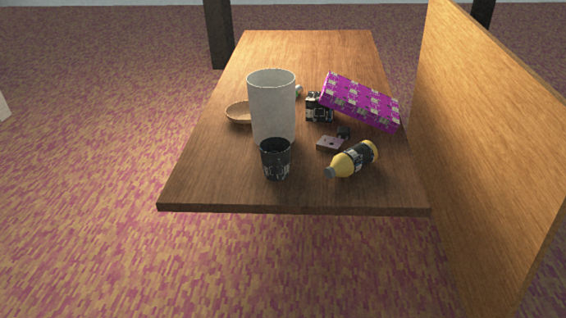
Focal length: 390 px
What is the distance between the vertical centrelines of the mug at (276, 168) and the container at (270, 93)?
around 186 millimetres
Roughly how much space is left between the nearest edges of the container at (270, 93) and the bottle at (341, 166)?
around 174 millimetres
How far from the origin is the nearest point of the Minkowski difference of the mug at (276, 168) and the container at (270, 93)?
around 81 millimetres
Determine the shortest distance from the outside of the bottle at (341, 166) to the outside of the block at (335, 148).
around 43 millimetres
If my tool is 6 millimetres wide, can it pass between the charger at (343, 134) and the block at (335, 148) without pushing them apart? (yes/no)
yes
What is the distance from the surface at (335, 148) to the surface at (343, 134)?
around 86 millimetres
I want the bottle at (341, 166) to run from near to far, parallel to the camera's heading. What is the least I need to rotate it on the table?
around 52 deg
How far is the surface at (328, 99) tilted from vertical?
around 1 deg
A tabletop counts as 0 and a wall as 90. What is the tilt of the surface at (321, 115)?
around 90 deg
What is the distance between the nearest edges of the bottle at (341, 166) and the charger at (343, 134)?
around 75 millimetres
